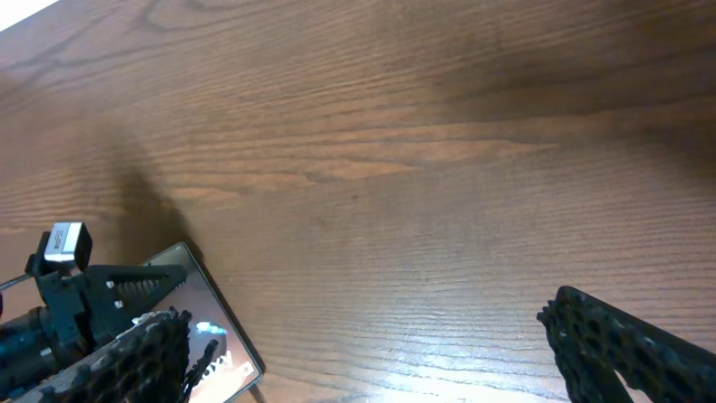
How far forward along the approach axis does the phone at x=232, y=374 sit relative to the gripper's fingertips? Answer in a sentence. To be level with the phone at x=232, y=374, the gripper must still advance 6.5 inches.
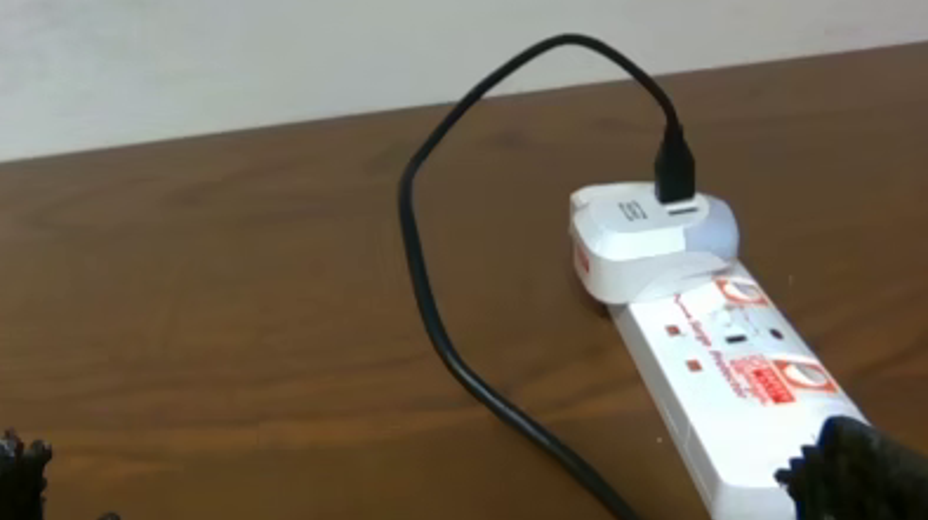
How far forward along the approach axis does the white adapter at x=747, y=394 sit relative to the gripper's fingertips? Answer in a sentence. To be level with the white adapter at x=747, y=394, the gripper must still advance 6.5 inches.
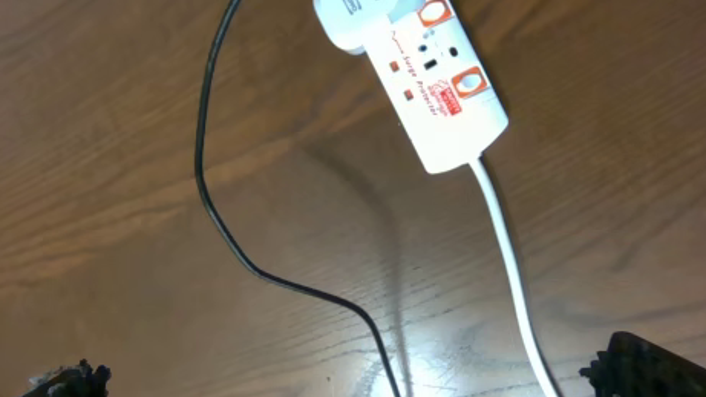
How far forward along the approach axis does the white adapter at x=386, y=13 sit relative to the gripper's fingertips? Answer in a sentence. To be level with the white adapter at x=386, y=13, the gripper must still advance 10.6 inches.
